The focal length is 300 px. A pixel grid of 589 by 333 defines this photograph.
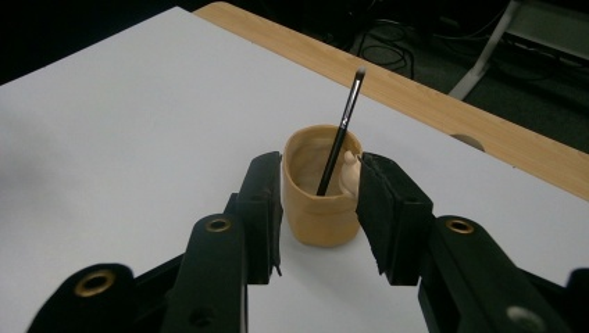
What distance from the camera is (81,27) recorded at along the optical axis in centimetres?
56.2

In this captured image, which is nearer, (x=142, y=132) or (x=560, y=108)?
(x=142, y=132)

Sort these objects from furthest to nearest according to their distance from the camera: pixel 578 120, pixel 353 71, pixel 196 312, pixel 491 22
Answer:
pixel 491 22
pixel 578 120
pixel 353 71
pixel 196 312

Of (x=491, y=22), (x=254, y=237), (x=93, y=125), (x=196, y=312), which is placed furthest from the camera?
(x=491, y=22)

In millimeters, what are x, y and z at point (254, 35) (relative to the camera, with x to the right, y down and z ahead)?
(-69, -233, 536)

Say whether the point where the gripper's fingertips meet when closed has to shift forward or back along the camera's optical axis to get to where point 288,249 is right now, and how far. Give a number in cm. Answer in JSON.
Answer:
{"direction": "forward", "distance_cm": 16.2}

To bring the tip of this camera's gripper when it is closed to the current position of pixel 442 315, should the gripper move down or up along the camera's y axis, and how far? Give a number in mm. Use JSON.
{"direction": "down", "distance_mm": 26}

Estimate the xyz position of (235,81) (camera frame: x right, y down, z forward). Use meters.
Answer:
(-0.082, -0.120, 0.426)

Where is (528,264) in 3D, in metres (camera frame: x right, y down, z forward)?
(0.206, 0.086, 0.263)

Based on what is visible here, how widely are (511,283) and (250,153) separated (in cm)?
30.7

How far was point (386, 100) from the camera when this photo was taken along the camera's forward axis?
0.428 meters

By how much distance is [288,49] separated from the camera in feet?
1.668

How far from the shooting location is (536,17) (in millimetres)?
1227

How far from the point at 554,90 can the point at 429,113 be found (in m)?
1.575

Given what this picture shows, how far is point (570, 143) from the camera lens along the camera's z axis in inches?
50.40

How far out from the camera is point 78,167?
0.337 m

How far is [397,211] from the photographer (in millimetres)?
74

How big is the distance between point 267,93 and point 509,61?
1771 mm

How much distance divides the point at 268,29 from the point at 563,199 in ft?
1.607

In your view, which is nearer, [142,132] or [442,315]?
[442,315]

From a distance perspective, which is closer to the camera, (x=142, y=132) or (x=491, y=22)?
(x=142, y=132)

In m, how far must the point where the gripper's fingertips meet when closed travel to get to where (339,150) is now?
0.149

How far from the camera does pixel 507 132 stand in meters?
0.389

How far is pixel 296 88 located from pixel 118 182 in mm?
247

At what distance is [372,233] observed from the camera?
88 millimetres

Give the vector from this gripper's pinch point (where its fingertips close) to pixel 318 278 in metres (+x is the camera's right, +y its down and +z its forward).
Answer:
(0.013, 0.090, 0.146)

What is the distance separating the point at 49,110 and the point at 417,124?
474 millimetres
